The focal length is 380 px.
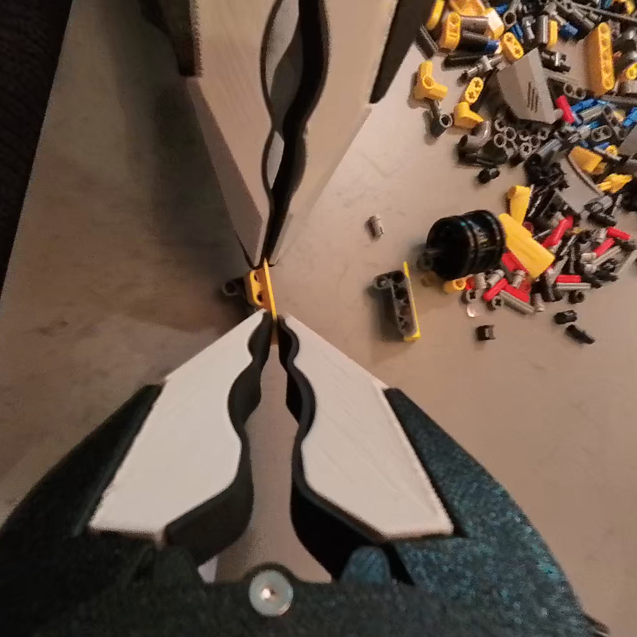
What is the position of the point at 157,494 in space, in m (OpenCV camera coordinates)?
(-0.030, 0.032, 0.064)

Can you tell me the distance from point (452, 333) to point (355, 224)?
77 mm

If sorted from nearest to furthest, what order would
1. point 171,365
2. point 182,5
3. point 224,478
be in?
1. point 224,478
2. point 182,5
3. point 171,365

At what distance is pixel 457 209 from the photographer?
219mm

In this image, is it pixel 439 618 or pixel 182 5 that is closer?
pixel 439 618

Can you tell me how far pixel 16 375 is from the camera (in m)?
0.137

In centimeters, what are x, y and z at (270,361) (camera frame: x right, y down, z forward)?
(-2.3, 2.1, 17.3)

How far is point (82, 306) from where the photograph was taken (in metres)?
0.149

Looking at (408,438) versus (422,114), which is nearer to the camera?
(408,438)

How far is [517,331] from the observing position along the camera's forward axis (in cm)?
22.3

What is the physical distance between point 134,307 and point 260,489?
98 millimetres

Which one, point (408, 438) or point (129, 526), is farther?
point (408, 438)

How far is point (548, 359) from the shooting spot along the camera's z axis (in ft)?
0.747

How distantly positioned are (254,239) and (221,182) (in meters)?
0.023

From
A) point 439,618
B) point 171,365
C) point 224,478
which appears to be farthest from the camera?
point 171,365

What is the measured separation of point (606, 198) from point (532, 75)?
0.078 meters

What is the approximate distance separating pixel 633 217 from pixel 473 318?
0.134 m

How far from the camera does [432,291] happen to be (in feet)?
0.682

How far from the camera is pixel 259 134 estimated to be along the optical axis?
4.81 inches

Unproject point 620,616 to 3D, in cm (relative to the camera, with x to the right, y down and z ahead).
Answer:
(17.2, 17.2, 22.2)

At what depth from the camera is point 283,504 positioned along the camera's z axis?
0.166m

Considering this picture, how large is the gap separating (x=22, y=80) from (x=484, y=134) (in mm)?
218

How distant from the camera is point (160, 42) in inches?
6.91
